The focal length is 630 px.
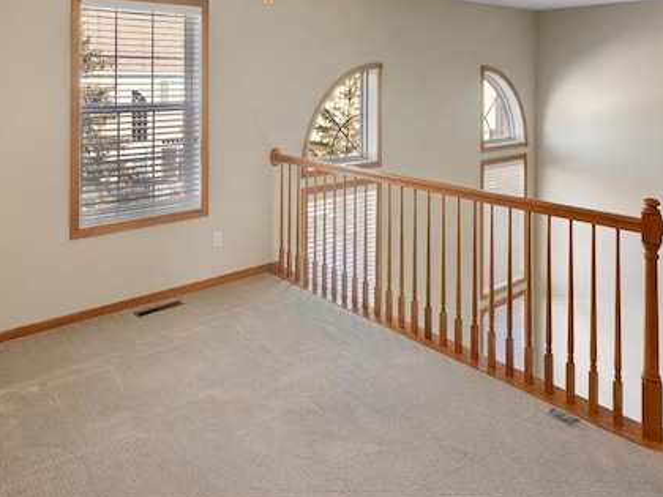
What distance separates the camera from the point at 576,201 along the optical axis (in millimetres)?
7163

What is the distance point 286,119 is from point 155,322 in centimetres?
190

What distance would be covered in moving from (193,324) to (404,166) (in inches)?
114

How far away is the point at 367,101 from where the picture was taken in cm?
565

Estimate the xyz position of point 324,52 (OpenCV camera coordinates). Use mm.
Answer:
(-61, -1572, 5020)

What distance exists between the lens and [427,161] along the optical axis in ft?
20.3

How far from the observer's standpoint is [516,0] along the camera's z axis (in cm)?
614

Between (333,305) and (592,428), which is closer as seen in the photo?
(592,428)

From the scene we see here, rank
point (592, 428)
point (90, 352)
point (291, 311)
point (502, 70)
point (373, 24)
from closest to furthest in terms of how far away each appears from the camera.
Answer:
point (592, 428), point (90, 352), point (291, 311), point (373, 24), point (502, 70)

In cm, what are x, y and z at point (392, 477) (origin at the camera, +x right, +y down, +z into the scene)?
(22, 85, 243)

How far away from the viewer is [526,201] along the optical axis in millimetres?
3134

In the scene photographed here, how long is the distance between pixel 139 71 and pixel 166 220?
983 mm

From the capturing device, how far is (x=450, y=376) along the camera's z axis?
330 centimetres

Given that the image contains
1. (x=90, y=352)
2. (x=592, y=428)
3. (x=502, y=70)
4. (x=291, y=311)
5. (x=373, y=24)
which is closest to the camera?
(x=592, y=428)

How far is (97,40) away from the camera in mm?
3665

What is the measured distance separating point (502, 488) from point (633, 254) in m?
4.90

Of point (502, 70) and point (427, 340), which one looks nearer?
point (427, 340)

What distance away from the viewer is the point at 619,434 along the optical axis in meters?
2.79

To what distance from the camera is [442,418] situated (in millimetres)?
2875

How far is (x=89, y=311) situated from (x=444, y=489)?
2.48 meters

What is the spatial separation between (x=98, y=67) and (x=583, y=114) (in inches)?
204

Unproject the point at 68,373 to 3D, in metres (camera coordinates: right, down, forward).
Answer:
(-1.34, 0.63, 3.15)
